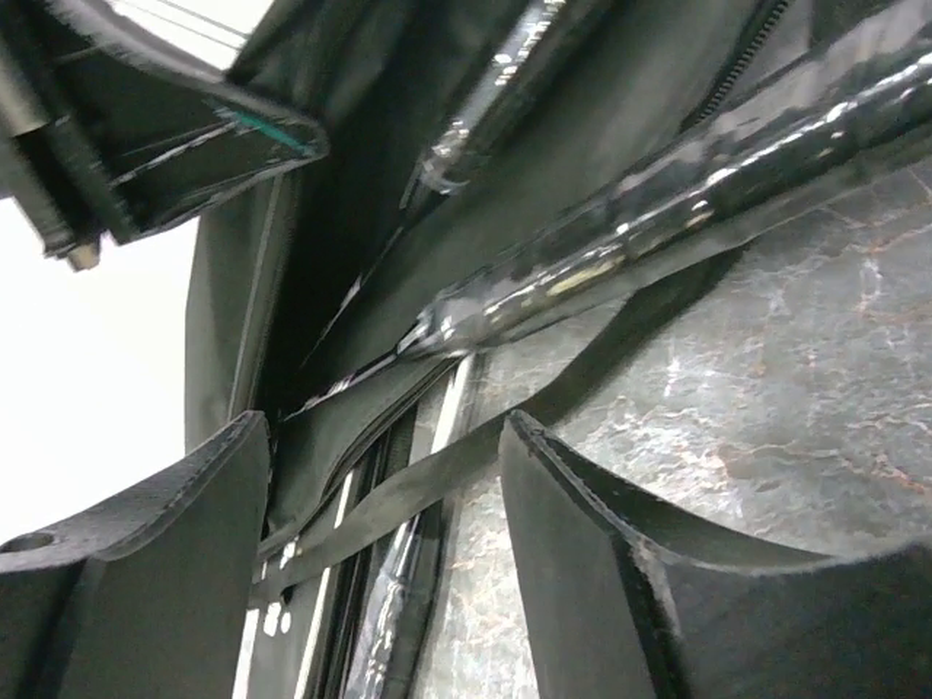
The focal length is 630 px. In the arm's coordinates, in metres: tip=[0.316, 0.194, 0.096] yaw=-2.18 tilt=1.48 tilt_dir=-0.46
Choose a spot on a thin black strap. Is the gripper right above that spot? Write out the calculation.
Thin black strap: pixel (441, 472)
Going straight down, the gripper lands at: (633, 479)
Offset right in the picture ≈ -0.082 m
Offset up in the picture ≈ 0.025 m
Picture right, in the arm's axes = (cos(yaw), sin(yaw)) = (cos(-2.18), sin(-2.18)) = (-0.572, -0.820)
Picture up, in the arm's axes = (-sin(yaw), cos(yaw)) = (0.820, -0.572)
Move = offset right * picture right + offset up * picture up = -0.082 * (-0.572, -0.820) + 0.025 * (0.820, -0.572) = (0.067, 0.053) m
New position = tip + move = (0.316, 0.194) + (0.067, 0.053) = (0.383, 0.247) m
Distance to move = sqrt(0.067^2 + 0.053^2) = 0.085 m
Lined up (within 0.02 m)? 0.085 >= 0.02, so no
